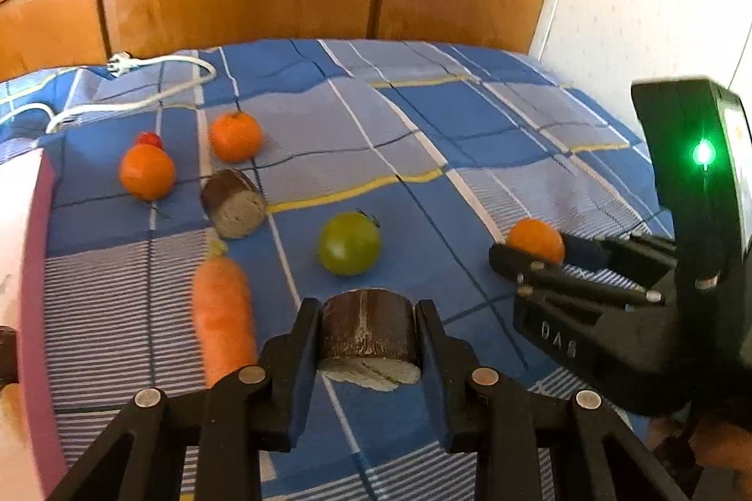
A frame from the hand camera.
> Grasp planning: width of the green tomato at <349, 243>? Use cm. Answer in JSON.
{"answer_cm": 3.2}
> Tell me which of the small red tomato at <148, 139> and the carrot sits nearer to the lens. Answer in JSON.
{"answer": "carrot"}
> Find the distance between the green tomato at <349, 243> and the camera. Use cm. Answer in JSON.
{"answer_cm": 16.9}
